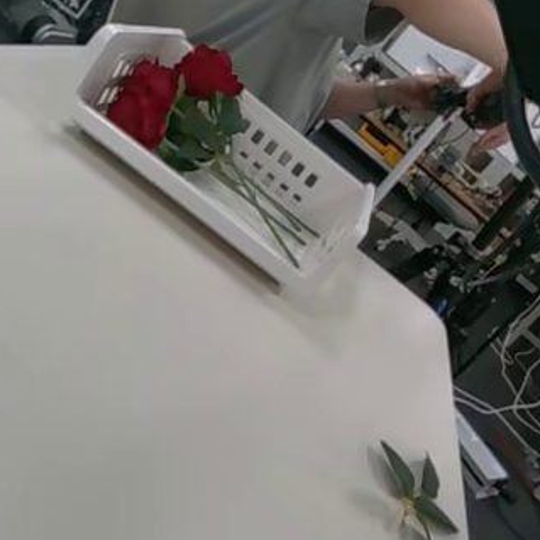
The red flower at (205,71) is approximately 65 millimeters in width.
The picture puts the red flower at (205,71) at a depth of 837 millimeters.
